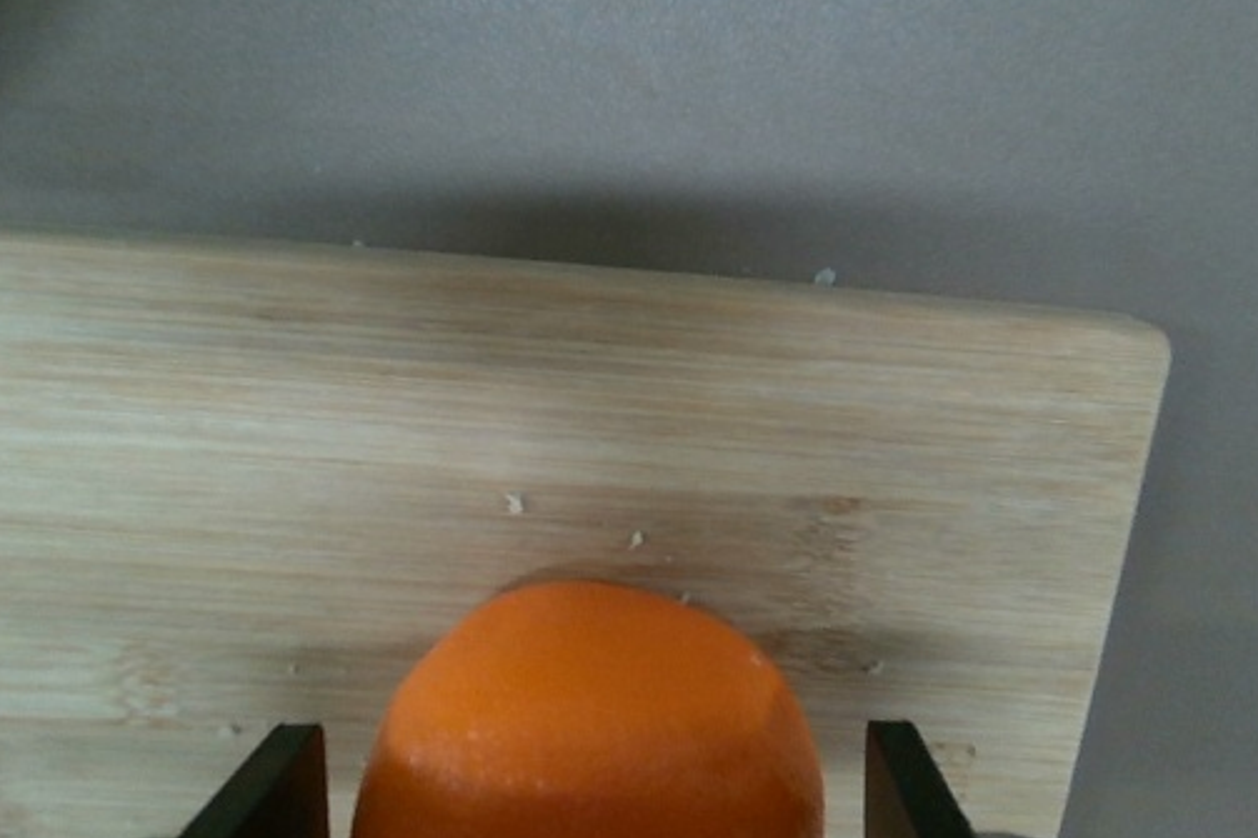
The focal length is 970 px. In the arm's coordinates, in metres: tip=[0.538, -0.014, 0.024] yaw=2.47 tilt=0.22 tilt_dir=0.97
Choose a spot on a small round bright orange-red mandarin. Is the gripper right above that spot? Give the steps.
Small round bright orange-red mandarin: pixel (591, 789)
Where the gripper would land: (597, 747)
Offset right in the image ≈ 0.001 m
Offset up in the image ≈ 0.016 m (measured in the arm's xy plane; from this camera angle, the point appears below the landing spot)
Image right, in the arm's axes = (cos(yaw), sin(yaw)) = (cos(2.47), sin(2.47)) = (-0.783, 0.622)
Image up, in the arm's axes = (-sin(yaw), cos(yaw)) = (-0.622, -0.783)
Move = offset right × image right + offset up × image up = 0.001 × (-0.783, 0.622) + 0.016 × (-0.622, -0.783) = (-0.011, -0.012) m
New position = tip + move = (0.538, -0.014) + (-0.011, -0.012) = (0.527, -0.026) m
Length of the move = √((-0.011)² + (-0.012)²) = 0.016 m
Lined up (within 0.02 m)? 0.016 < 0.02, so yes
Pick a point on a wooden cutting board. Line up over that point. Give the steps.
Wooden cutting board: pixel (181, 489)
Where the gripper would land: (597, 747)
Offset right in the image ≈ -0.071 m
Offset up in the image ≈ 0.042 m
Image right, in the arm's axes = (cos(yaw), sin(yaw)) = (cos(2.47), sin(2.47)) = (-0.783, 0.622)
Image up, in the arm's axes = (-sin(yaw), cos(yaw)) = (-0.622, -0.783)
Move = offset right × image right + offset up × image up = -0.071 × (-0.783, 0.622) + 0.042 × (-0.622, -0.783) = (0.029, -0.077) m
New position = tip + move = (0.538, -0.014) + (0.029, -0.077) = (0.567, -0.091) m
Length of the move = √(0.029² + (-0.077)²) = 0.082 m
Lined up before the move (within 0.02 m)? 0.082 ≥ 0.02, so no
